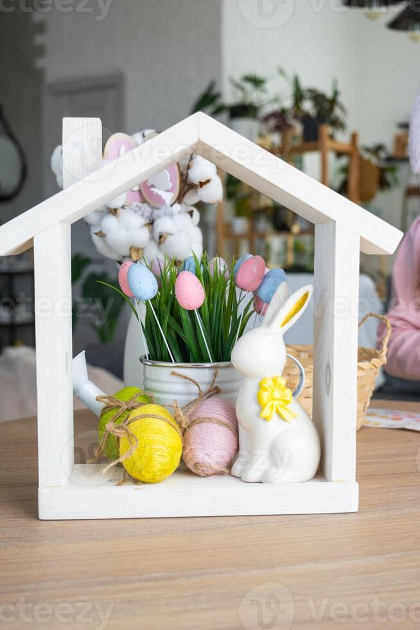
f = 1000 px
Operator: Order pixel column 266, row 333 and the wicker basket by distance to the camera: which is closest?
Robot: pixel column 266, row 333
Operator: What's the distance to the pink yarn egg seen at column 211, row 438 from the camera position (inches)?
Robot: 33.2 inches
Operator: Report the point-to-point distance between the yellow yarn egg seen at column 152, row 445 and the decorative egg on stick seen at column 145, row 292. Use inches.
Robot: 5.5 inches
